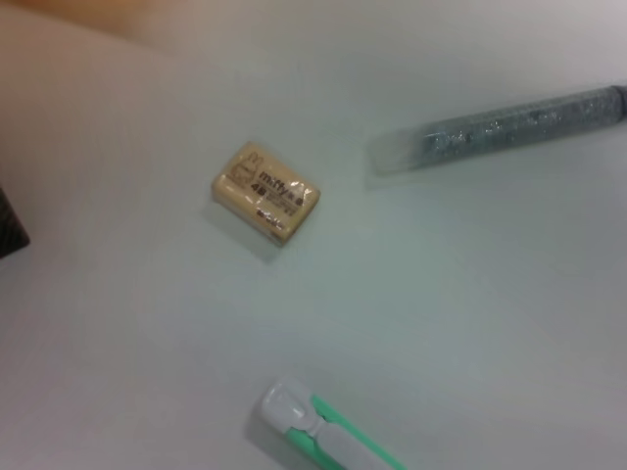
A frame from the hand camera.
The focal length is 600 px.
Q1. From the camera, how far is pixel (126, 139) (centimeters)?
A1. About 21.8 centimeters from the camera.

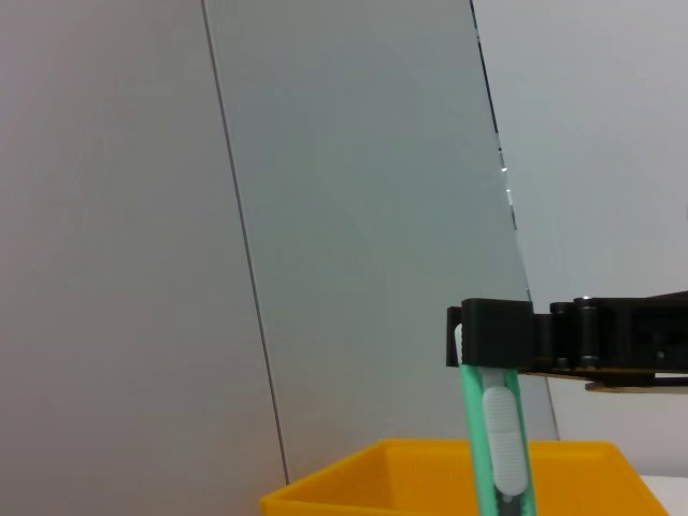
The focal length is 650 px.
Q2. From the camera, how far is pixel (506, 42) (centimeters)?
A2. About 77.4 centimeters from the camera.

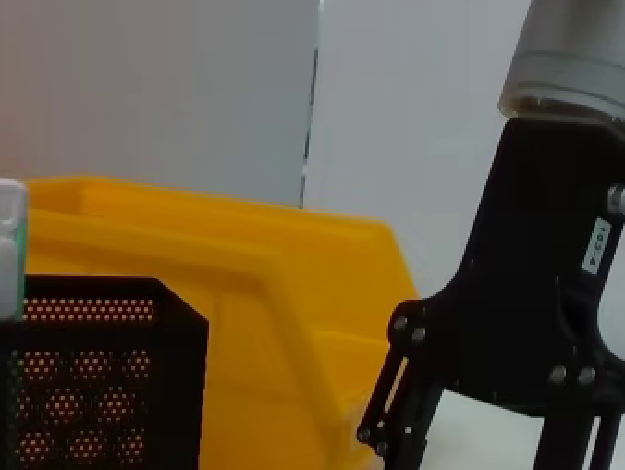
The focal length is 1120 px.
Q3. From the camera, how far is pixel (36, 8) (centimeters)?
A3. About 62.0 centimeters from the camera.

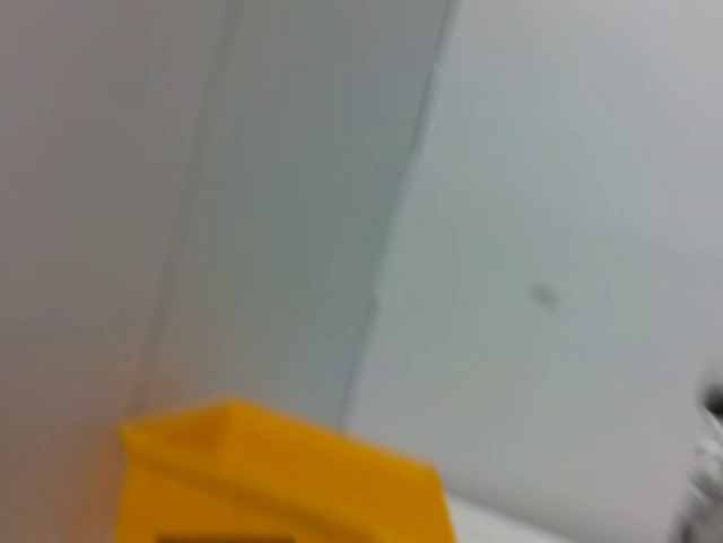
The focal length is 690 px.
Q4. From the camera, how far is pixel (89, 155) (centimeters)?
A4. About 40.2 centimeters from the camera.

